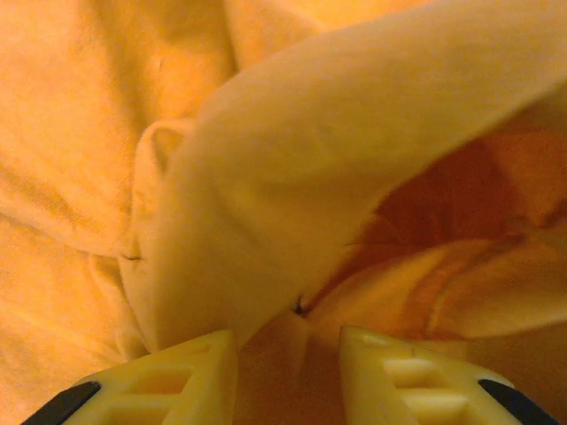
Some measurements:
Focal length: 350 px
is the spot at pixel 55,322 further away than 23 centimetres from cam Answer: nope
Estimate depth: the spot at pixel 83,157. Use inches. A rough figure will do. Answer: 4 inches
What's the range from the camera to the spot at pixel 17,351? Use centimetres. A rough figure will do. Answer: 12 centimetres
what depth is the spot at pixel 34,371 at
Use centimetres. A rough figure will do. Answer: 12 centimetres
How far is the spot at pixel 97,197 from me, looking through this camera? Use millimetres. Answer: 114 millimetres
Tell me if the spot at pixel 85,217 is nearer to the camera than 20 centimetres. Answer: yep
